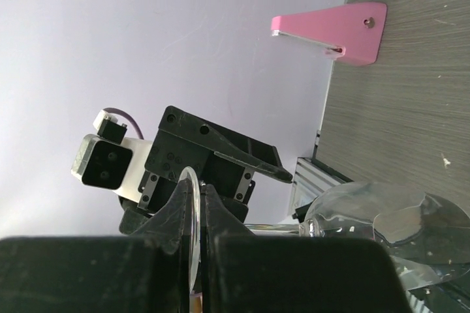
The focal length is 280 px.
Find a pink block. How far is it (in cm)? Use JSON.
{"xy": [344, 27], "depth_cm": 51.4}
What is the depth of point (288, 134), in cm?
78.9
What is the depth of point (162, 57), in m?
0.671
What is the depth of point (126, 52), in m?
0.653
